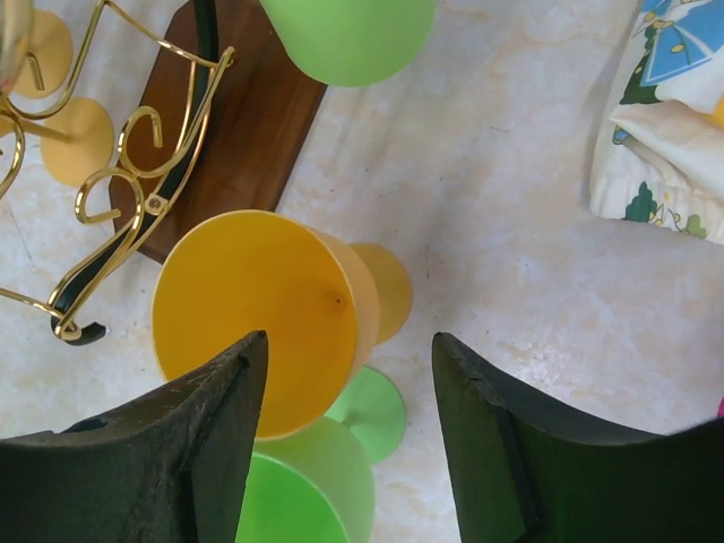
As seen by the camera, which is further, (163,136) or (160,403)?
(163,136)

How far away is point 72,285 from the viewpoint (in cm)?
27.6

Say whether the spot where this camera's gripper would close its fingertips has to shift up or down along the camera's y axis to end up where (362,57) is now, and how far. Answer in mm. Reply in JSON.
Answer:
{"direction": "up", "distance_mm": 119}

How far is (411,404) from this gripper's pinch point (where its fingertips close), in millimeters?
183

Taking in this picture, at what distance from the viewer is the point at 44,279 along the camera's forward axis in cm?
38.5

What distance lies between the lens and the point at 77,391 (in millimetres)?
380

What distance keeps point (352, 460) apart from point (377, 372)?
0.128 m

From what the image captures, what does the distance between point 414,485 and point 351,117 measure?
0.877 feet

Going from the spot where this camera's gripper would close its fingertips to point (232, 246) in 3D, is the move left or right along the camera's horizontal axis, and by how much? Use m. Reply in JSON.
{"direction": "left", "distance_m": 0.050}

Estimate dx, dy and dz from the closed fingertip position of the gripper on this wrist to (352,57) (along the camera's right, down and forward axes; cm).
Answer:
(-0.1, -11.9, 5.0)

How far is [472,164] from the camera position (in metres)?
0.299

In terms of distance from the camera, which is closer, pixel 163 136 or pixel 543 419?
pixel 543 419

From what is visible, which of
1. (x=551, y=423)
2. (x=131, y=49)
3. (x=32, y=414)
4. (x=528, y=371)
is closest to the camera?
(x=551, y=423)

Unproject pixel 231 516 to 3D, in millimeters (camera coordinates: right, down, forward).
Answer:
(-31, 57, 104)

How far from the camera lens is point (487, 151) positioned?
11.68 inches

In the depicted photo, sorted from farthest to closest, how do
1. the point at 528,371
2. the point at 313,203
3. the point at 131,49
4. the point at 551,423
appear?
the point at 131,49 > the point at 313,203 > the point at 528,371 > the point at 551,423

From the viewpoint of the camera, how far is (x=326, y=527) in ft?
0.526

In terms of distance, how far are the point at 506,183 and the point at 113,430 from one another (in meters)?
0.277

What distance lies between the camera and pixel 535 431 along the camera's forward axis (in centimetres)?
6.5

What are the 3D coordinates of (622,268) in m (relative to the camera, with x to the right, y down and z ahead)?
(0.166, -0.004, 0.279)

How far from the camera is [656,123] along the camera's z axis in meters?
0.231

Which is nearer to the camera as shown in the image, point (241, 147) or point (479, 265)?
point (479, 265)

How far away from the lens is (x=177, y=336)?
0.181 meters

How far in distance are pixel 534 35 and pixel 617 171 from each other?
4.29 inches

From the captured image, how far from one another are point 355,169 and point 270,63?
3.93 inches

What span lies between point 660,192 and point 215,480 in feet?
0.887

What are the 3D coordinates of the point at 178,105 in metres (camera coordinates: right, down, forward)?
(-0.142, -0.131, 0.339)
